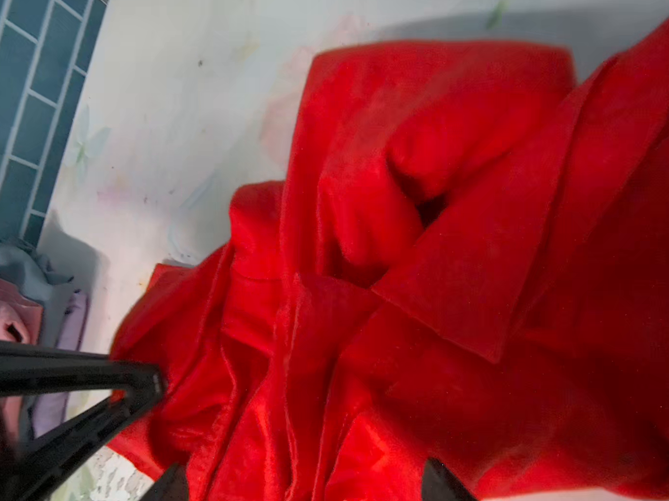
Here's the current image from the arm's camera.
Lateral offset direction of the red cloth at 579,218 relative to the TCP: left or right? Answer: right
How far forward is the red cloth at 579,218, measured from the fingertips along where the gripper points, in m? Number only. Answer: 0.049
